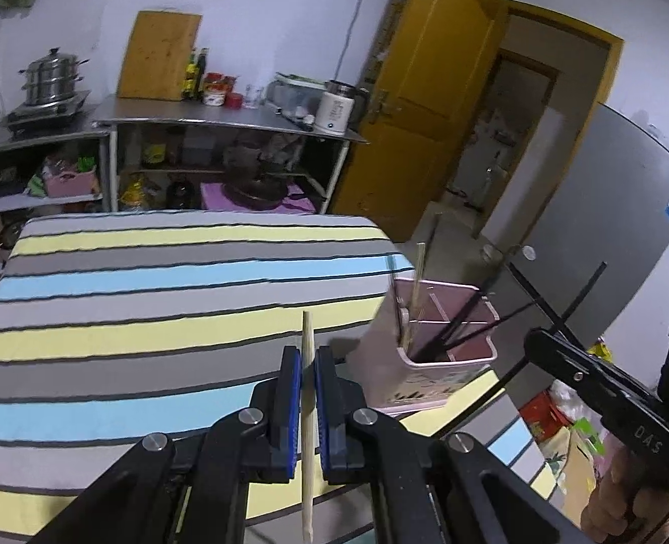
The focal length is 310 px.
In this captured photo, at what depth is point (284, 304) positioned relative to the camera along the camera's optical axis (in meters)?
0.44

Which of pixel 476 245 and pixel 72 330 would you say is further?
pixel 476 245

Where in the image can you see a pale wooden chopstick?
[307, 426]

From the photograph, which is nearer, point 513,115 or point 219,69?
point 219,69

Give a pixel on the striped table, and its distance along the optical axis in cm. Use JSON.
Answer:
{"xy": [137, 326], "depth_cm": 32.3}

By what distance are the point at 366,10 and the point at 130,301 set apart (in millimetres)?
1832

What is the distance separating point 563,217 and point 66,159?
72.77 inches

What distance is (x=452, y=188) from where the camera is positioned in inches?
139.64

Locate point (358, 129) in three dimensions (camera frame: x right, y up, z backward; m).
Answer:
(0.130, 0.712, -1.443)

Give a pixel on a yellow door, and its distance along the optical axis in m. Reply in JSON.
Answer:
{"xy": [429, 88], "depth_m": 1.435}

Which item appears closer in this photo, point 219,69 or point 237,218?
point 237,218

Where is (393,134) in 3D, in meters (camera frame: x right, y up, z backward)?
(0.329, 0.742, -1.552)

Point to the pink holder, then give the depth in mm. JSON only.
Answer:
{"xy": [439, 366], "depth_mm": 304}

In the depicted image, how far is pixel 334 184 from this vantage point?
1.49 meters

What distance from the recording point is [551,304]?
0.97 metres

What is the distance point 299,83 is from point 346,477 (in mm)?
1499

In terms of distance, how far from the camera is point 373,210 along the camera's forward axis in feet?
6.22

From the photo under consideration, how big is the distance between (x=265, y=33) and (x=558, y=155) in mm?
2529

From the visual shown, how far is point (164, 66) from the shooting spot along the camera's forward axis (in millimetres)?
1004

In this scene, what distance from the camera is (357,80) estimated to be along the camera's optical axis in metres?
1.60

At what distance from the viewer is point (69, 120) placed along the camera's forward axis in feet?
2.26
